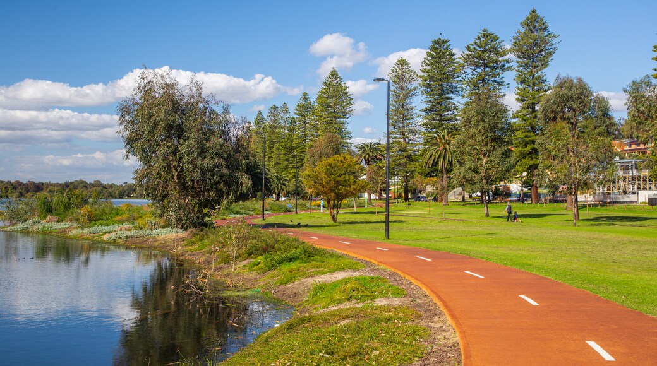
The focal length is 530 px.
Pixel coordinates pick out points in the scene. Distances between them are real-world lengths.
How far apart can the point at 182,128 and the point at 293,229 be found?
9.67 meters

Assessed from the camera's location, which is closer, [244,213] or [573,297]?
[573,297]

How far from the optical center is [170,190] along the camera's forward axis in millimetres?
31391

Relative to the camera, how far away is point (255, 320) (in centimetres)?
1355

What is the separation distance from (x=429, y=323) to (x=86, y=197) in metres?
47.4

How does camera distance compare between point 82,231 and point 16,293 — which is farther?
point 82,231

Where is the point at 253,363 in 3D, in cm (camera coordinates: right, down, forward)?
(-122, 293, 854)

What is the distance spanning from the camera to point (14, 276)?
2144 centimetres

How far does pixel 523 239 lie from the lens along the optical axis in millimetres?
27828

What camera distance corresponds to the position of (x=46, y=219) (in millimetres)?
48344

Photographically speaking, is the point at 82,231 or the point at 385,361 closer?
the point at 385,361

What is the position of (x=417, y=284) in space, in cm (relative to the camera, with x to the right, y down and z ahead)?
(223, 253, 1313)

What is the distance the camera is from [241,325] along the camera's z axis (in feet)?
43.1

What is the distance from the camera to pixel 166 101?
101 feet

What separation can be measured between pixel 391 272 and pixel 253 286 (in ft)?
17.7

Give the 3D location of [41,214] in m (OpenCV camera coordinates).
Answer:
(-27.07, 3.01, 49.56)

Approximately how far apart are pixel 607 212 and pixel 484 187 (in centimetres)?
1866

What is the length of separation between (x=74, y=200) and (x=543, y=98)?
48.1m

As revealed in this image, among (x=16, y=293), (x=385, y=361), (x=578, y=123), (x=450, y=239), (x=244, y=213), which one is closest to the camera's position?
(x=385, y=361)

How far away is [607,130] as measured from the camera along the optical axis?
5181 cm

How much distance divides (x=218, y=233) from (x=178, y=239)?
6.31m

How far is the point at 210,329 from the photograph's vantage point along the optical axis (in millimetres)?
12914

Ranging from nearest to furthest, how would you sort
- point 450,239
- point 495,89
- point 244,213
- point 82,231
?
point 450,239 < point 82,231 < point 244,213 < point 495,89
